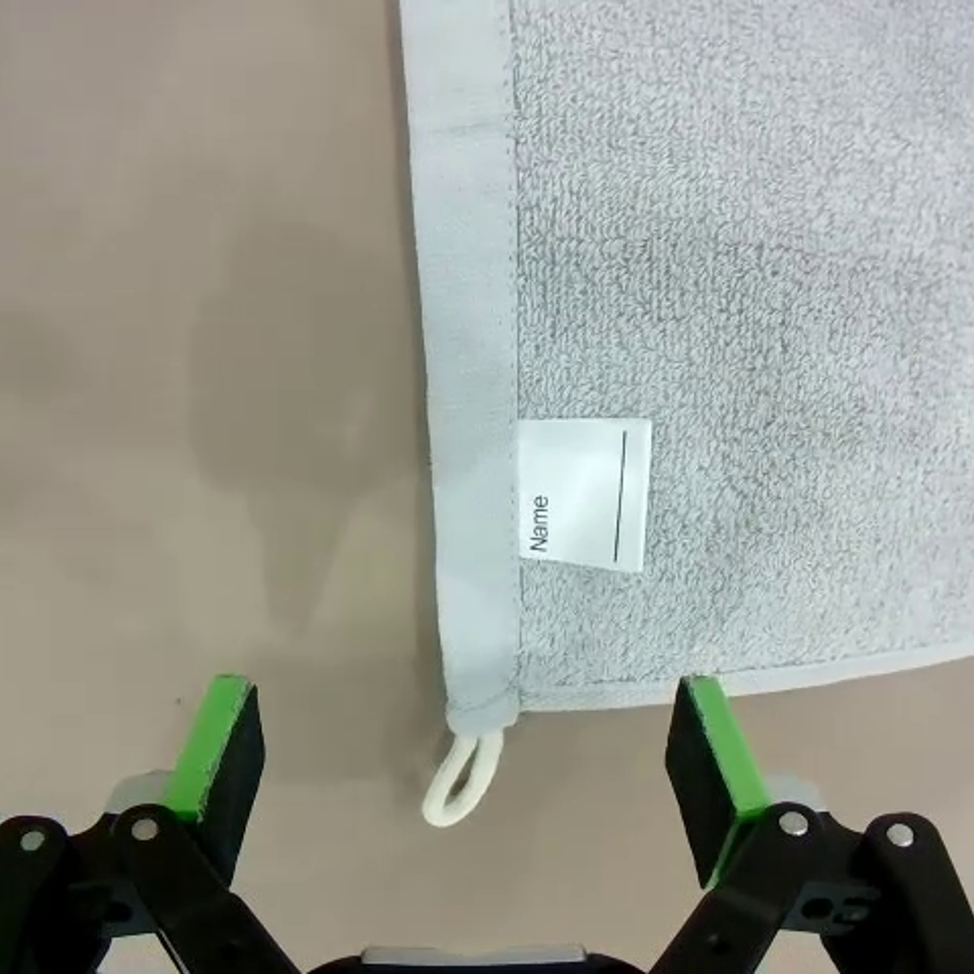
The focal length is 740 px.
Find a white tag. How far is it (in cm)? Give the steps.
Pixel: (583, 467)
Endpoints: (520, 491), (645, 496)
Apparent size = √((645 − 520)² + (496 − 491)²) = 125 px
Physical size ≈ 2.7 cm
Distance = focal length × physical size ÷ apparent size = 740 × 2.7 ÷ 125 = 16.0 cm
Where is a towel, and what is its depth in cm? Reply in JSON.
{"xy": [780, 232], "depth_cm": 12.7}
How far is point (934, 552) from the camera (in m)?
0.158
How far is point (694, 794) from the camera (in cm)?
11.4
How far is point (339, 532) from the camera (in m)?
0.152
